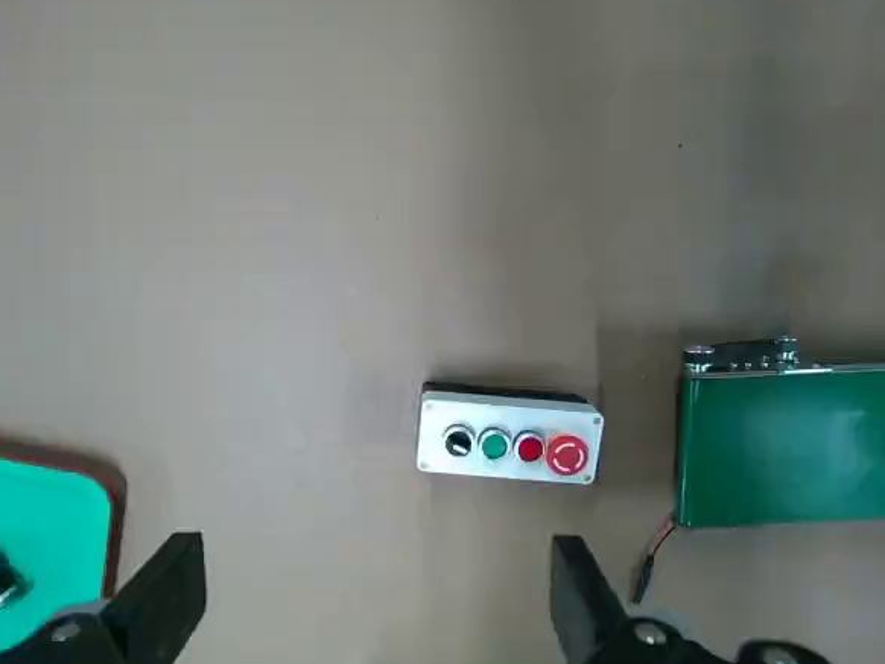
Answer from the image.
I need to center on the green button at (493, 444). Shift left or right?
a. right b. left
a
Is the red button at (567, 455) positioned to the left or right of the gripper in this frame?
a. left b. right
b
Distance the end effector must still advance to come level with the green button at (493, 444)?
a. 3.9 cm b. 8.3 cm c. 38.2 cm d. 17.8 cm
c
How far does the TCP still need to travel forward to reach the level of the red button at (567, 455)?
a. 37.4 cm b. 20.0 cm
a
